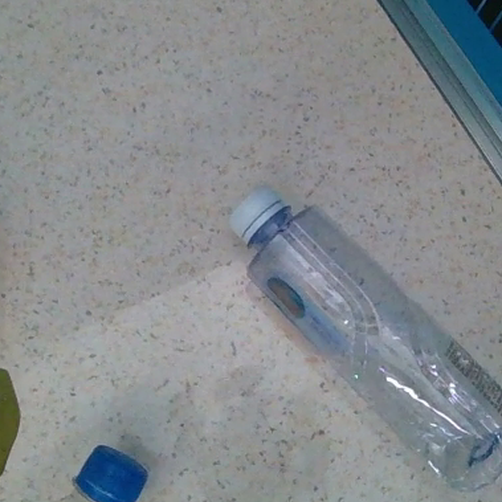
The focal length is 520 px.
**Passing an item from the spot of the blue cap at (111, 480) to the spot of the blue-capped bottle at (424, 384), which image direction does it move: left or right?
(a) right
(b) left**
(a) right

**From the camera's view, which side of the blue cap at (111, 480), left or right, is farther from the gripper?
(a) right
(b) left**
(b) left

